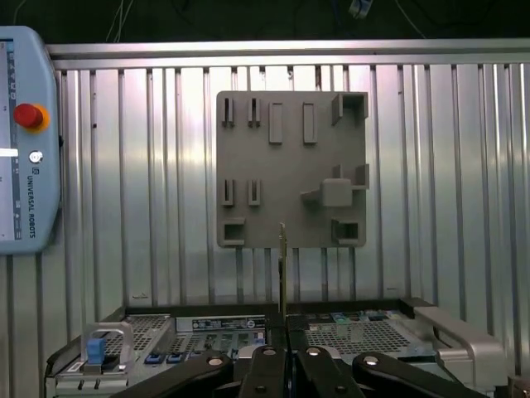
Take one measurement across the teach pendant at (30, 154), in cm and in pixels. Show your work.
Physical span ≈ 29.3 cm
Edges: (30, 28), (30, 253)
Apparent span = 253 - 28 = 225 px
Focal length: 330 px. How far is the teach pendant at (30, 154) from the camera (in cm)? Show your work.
Depth = focal length · physical span / apparent span = 330 · 29.3 / 225 = 43.0 cm
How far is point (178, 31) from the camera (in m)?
1.28
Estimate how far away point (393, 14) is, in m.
1.30
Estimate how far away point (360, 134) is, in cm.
46.0
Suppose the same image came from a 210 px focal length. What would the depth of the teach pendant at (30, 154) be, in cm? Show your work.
Depth = focal length · physical span / apparent span = 210 · 29.3 / 225 = 27.3 cm
